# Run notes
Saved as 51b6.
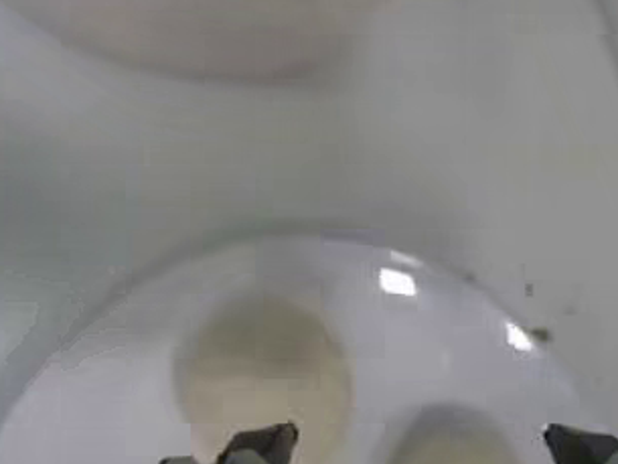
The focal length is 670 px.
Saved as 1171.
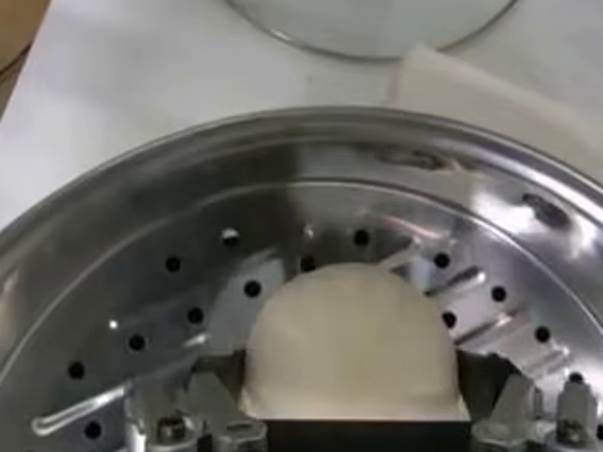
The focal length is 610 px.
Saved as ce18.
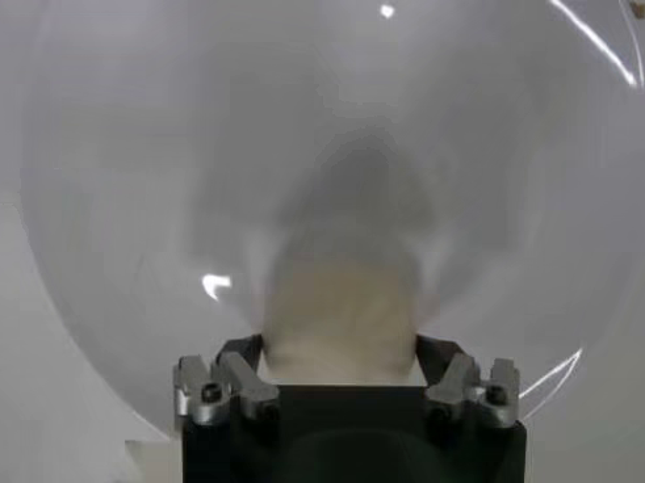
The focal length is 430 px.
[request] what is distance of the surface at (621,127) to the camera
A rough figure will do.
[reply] 0.23 meters
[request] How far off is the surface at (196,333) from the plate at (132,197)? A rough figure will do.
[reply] 0.08 meters
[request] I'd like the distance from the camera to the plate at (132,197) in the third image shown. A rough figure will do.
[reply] 0.22 meters
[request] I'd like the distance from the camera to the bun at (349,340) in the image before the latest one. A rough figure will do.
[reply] 0.23 meters
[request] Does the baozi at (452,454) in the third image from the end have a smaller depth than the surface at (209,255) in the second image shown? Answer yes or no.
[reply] no
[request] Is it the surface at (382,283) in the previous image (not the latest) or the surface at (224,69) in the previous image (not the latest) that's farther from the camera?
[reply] the surface at (224,69) in the previous image (not the latest)
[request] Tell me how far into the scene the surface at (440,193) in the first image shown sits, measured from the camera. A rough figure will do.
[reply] 0.38 meters
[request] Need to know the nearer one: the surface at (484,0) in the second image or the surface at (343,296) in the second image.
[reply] the surface at (343,296) in the second image
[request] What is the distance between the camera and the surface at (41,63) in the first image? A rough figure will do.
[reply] 0.35 meters
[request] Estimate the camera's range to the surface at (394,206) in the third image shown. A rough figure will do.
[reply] 0.23 meters
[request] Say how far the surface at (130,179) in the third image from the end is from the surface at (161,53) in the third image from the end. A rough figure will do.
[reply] 0.07 meters
